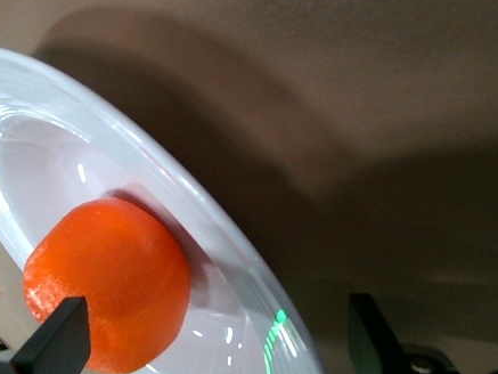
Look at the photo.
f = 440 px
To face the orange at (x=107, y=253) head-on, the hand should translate 0.046 m left and 0.013 m up.
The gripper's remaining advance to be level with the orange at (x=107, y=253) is 0.015 m.
